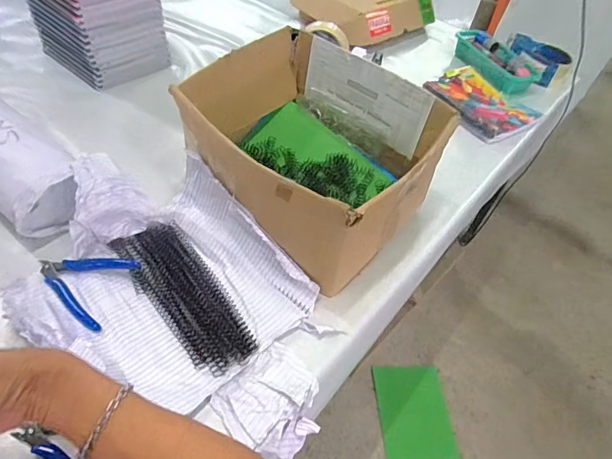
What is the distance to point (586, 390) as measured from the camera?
1.322 m

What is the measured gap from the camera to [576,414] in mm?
1265

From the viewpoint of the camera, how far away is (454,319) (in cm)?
146.5

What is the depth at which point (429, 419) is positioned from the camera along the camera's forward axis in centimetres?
122.5

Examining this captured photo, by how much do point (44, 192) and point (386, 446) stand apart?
1.071 metres

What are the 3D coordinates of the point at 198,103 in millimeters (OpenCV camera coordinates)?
(-145, -169, 569)

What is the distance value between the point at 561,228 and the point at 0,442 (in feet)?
6.138

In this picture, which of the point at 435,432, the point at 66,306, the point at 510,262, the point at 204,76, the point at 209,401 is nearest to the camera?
the point at 209,401

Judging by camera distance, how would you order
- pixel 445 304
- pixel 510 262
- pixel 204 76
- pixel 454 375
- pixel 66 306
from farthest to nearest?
pixel 510 262, pixel 445 304, pixel 454 375, pixel 204 76, pixel 66 306

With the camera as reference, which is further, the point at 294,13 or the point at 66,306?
the point at 294,13

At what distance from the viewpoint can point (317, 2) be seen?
916 mm

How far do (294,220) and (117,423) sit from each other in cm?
25.4

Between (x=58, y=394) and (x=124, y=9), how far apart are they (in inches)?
25.28

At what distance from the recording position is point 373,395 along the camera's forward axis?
1.259 meters

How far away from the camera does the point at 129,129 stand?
0.713m

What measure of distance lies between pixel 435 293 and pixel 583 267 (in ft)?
2.055

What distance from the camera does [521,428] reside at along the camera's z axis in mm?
1232

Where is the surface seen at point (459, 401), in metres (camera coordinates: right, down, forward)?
(0.464, 0.521, 1.280)

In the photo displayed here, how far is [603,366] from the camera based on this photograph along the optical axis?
1391 millimetres

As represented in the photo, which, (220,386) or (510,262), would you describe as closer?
(220,386)

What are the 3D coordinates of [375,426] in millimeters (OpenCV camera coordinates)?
(197, 562, 1204)

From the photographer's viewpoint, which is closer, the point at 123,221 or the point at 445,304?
the point at 123,221

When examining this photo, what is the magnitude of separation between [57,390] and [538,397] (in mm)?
1393
